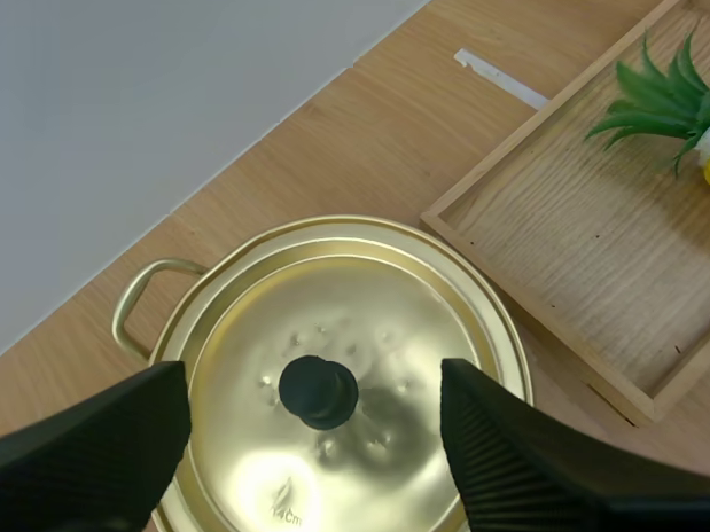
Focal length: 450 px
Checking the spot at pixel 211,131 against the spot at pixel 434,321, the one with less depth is the spot at pixel 434,321.
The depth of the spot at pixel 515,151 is 28.0 centimeters.
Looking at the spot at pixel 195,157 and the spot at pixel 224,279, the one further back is the spot at pixel 195,157.
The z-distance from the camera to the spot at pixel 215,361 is 20.7 centimeters.
